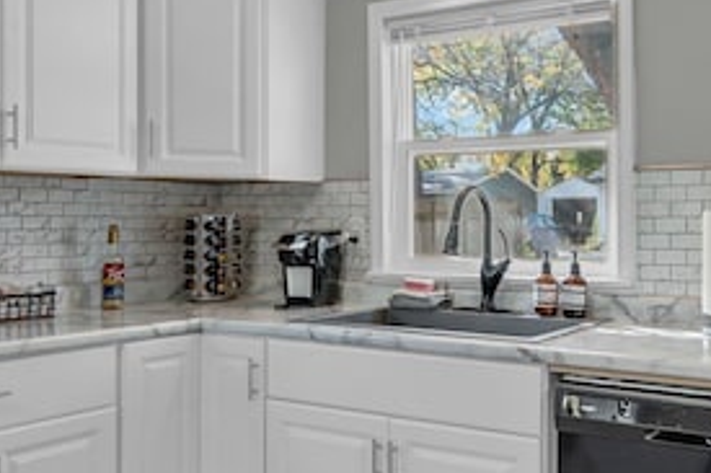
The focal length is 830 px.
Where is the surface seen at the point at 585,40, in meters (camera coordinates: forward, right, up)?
(2.76, 0.80, 0.68)

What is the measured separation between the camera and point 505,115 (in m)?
2.98

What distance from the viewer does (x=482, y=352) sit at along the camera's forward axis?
2136 millimetres

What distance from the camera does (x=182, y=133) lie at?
3.11 metres

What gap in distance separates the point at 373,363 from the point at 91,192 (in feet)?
4.97

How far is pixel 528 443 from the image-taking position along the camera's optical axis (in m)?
2.06

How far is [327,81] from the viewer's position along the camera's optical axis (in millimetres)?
3400

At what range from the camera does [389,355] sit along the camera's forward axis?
233 cm

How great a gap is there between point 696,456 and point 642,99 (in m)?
1.24

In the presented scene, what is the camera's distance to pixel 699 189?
2454 millimetres

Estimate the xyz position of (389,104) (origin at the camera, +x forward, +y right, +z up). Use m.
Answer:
(3.24, 0.14, 0.52)

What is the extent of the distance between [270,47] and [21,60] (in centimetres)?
84

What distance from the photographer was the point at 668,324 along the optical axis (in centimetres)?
250

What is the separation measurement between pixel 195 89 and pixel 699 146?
179 centimetres

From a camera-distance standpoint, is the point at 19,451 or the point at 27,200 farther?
the point at 27,200

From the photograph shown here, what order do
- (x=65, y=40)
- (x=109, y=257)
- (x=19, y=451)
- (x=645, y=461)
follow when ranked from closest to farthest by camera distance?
1. (x=645, y=461)
2. (x=19, y=451)
3. (x=65, y=40)
4. (x=109, y=257)

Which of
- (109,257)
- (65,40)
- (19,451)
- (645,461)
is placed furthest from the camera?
(109,257)

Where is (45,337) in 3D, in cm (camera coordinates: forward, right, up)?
(242, -83, -28)

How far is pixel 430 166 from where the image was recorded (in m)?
3.19

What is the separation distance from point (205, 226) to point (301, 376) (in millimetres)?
1120

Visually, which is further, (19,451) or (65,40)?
(65,40)

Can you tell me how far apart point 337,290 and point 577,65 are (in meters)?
1.27
